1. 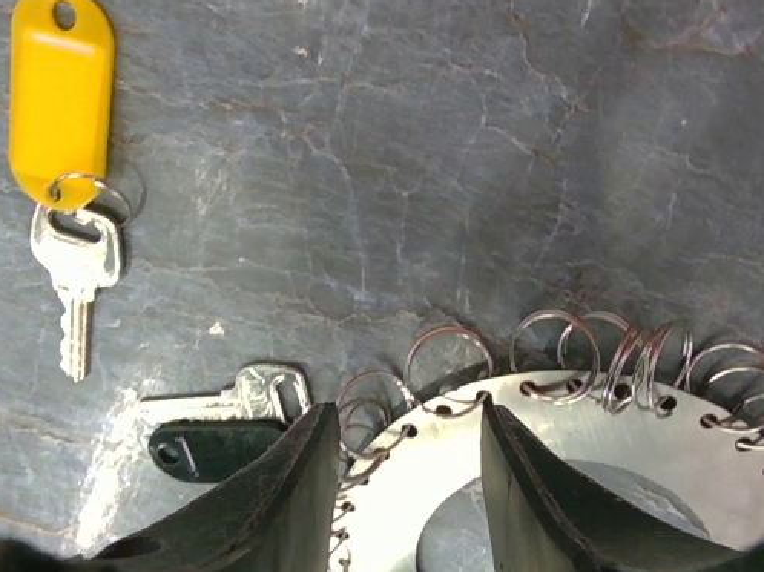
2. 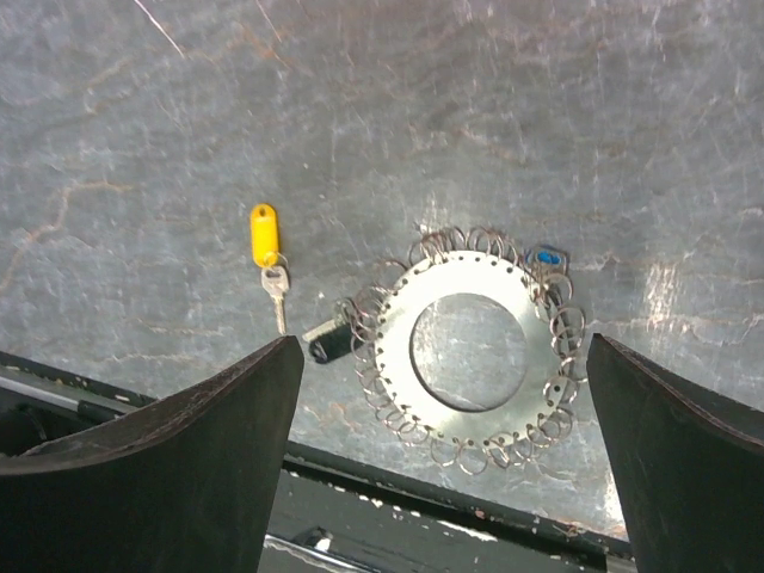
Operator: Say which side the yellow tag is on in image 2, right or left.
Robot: left
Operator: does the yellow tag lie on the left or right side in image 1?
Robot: left
